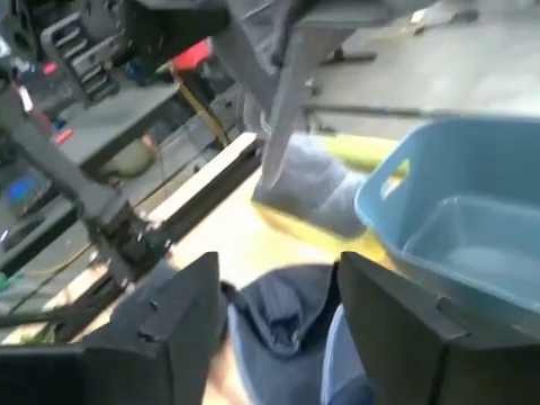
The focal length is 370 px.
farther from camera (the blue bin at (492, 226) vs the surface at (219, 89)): The surface at (219, 89).
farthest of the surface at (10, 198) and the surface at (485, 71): The surface at (485, 71).
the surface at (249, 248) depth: 24.6 inches.
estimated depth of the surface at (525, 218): 17.2 inches.
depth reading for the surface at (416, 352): 2.7 inches.
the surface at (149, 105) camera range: 45.4 inches.
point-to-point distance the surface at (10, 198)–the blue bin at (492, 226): 56.5 inches.
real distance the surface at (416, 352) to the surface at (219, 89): 160.4 inches.
